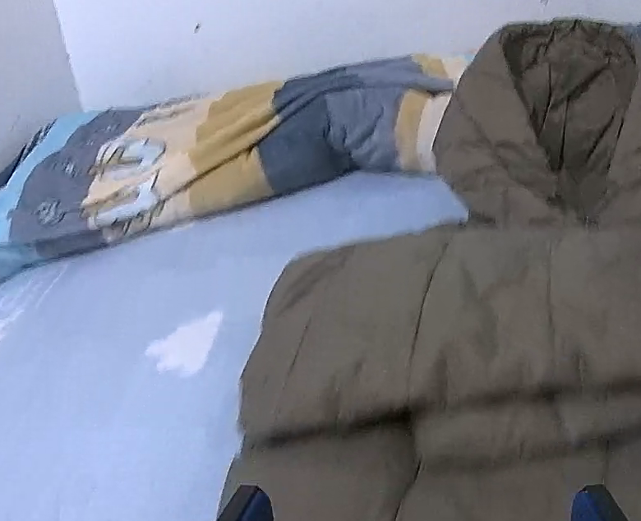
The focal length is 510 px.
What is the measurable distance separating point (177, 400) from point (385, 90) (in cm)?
43.7

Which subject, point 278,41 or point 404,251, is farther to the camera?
point 278,41

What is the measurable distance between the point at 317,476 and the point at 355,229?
34.0cm

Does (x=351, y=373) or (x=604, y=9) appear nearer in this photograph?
(x=351, y=373)

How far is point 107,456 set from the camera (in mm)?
328

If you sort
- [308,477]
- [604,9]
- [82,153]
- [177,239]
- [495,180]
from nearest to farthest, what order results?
[308,477] < [495,180] < [177,239] < [82,153] < [604,9]

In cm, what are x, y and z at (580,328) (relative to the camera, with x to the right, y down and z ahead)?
(12.2, 2.9, 21.5)

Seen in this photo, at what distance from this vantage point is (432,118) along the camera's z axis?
1.893 feet

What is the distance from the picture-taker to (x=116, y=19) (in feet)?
3.399

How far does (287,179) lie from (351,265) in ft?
1.074

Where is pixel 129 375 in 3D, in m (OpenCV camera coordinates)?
(-0.168, 0.091, 0.408)

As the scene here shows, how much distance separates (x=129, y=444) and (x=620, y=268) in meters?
0.347

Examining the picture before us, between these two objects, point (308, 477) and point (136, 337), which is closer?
point (308, 477)

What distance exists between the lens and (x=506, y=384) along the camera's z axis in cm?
21.5

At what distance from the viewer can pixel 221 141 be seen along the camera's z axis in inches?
25.41

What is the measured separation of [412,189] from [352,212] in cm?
8.2

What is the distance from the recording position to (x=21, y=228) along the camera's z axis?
680 mm

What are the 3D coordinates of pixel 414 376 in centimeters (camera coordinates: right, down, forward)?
(4.4, 5.5, 23.3)

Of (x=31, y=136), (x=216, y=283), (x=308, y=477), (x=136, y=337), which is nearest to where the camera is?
(x=308, y=477)

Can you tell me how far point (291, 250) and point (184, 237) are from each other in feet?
0.612

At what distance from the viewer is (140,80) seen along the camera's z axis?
43.56 inches

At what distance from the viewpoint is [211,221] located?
0.660m

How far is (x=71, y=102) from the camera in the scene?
1119 mm
